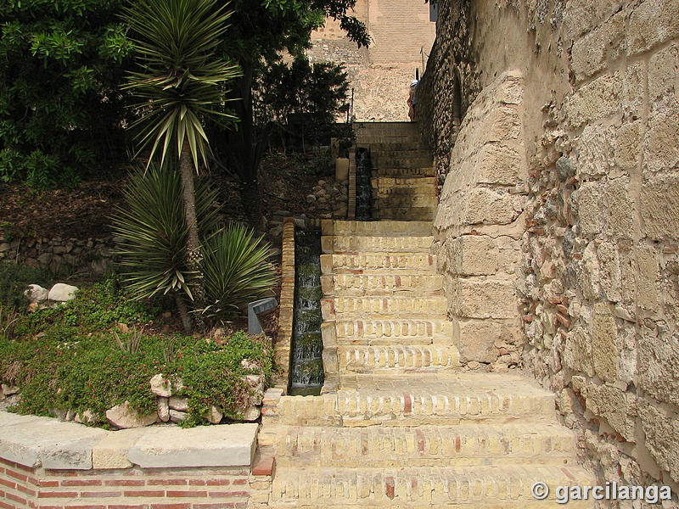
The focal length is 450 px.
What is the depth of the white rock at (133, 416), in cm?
339.3
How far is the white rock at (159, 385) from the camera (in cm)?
342.8
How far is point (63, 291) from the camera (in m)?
5.148
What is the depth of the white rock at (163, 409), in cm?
343.2
